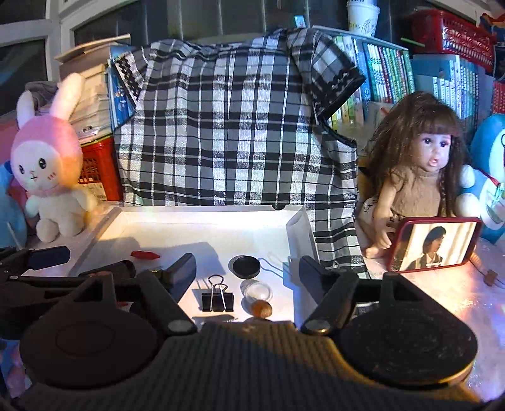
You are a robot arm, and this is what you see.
Query: If this camera image were flipped horizontally twice, which side of the black disc would the long-haired doll be on: right or left?
Result: right
Query: When the wrist drifts right in the image from above the black disc, is it going away from or toward the long-haired doll?
Result: toward
Query: Treating the picture as a map oriented with north at the top, which is further south: the long-haired doll or the black binder clip?
Result: the black binder clip
